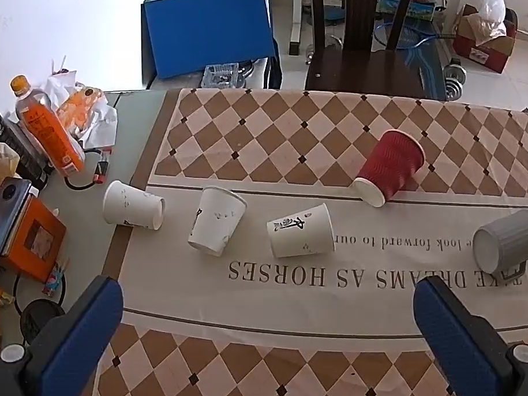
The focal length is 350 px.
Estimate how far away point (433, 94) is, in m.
1.633
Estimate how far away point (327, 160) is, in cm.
63.8
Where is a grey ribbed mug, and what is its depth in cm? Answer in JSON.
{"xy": [505, 242], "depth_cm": 43.4}
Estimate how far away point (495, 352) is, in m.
0.069
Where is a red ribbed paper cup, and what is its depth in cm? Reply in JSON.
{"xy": [396, 156], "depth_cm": 54.2}
